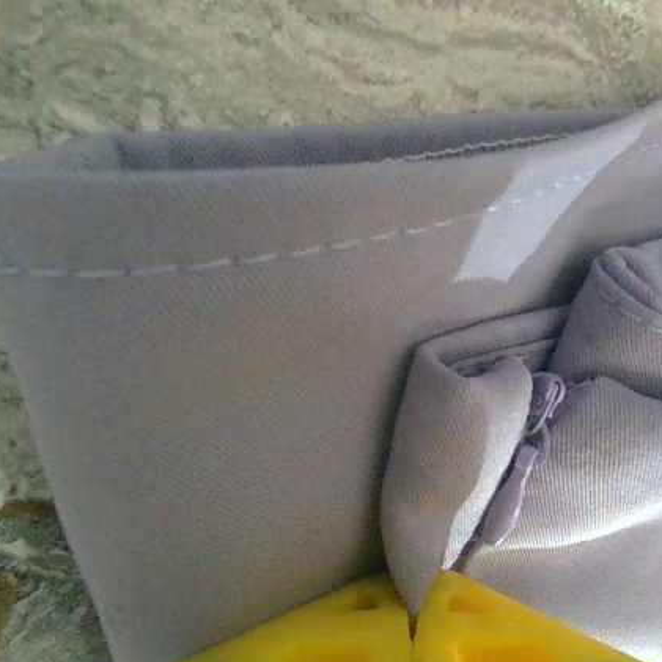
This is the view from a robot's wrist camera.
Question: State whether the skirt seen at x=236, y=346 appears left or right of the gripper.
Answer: Left

